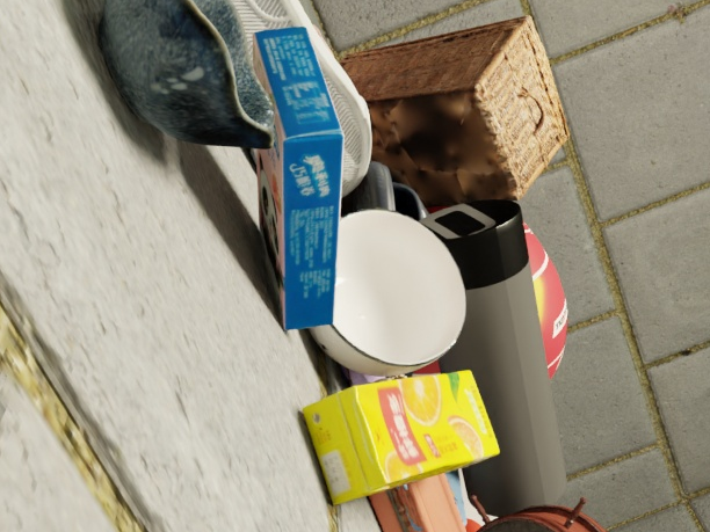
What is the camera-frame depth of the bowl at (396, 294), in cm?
72.1
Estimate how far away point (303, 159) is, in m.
0.577
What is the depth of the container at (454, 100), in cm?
88.8
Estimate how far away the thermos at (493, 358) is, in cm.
81.7
